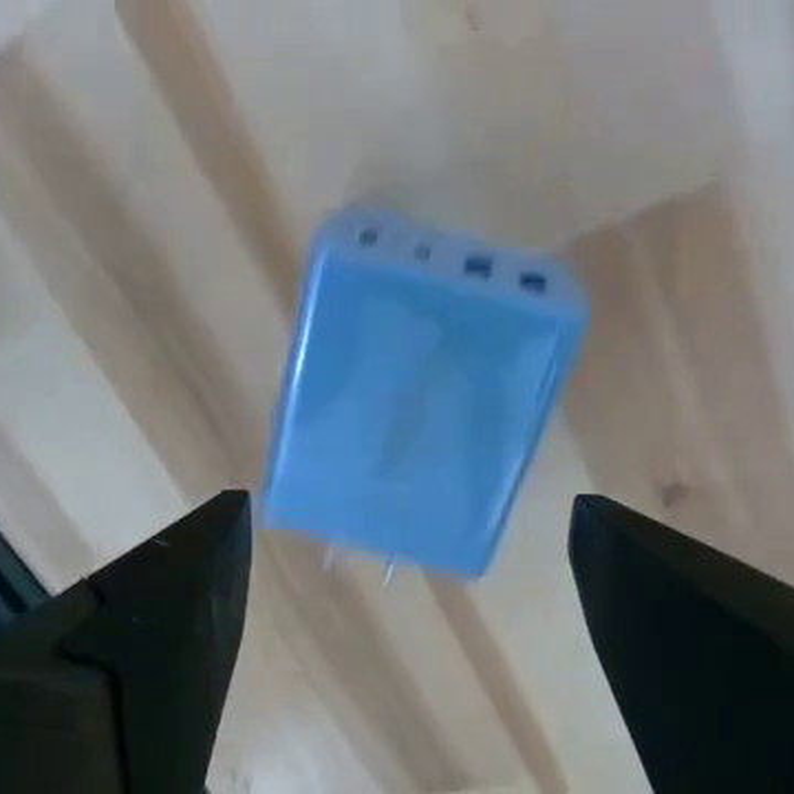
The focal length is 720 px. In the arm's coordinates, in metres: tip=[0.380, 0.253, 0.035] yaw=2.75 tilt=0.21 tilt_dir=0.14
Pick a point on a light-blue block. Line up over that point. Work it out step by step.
Light-blue block: pixel (444, 318)
Going straight down, the gripper lands at: (423, 480)
Gap right in the image ~ 0.001 m
Gap up in the image ~ 0.029 m
Image right, in the arm's axes = (cos(yaw), sin(yaw)) = (cos(2.75), sin(2.75)) = (-0.924, 0.382)
Image up, in the arm's axes = (-sin(yaw), cos(yaw)) = (-0.382, -0.924)
Move = gap right * image right + gap up * image up = 0.001 * (-0.924, 0.382) + 0.029 * (-0.382, -0.924) = (-0.012, -0.026) m
New position = tip + move = (0.380, 0.253) + (-0.012, -0.026) = (0.368, 0.227) m
Distance to move = sqrt((-0.012)**2 + (-0.026)**2) = 0.029 m
Lined up before moving (within 0.02 m)? 0.029 >= 0.02, so no
